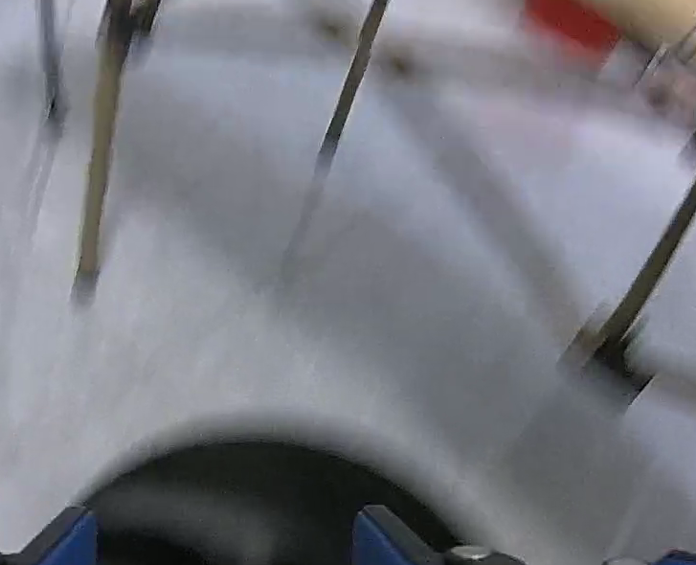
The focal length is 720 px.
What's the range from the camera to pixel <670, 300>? Pixel <670, 300> sits about 101.9 centimeters away.
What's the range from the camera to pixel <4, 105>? Pixel <4, 105> sits about 85.0 centimeters away.
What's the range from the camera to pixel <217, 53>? Pixel <217, 53> sits about 107.7 centimeters away.
